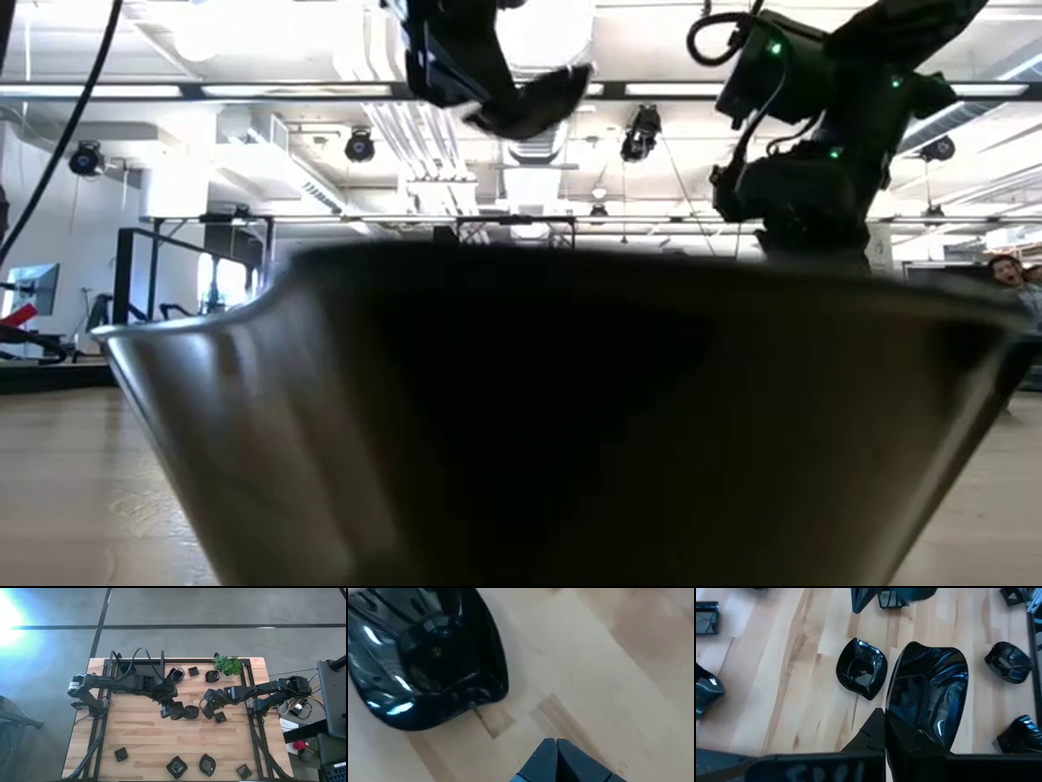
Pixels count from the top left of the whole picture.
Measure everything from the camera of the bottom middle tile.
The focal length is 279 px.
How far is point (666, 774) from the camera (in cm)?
14.2
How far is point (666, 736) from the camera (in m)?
0.143
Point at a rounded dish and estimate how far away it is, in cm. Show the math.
Position in the image: (421, 644)
Endpoints: (349, 672), (491, 616)
Size in the image = sqrt((491 - 349)**2 + (672 - 616)**2) = 153 px
Physical size ~ 7.9 cm
Distance from the camera = focal length * physical size / size in the image = 279 * 7.9 / 153 = 14.4 cm
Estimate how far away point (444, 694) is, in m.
0.144
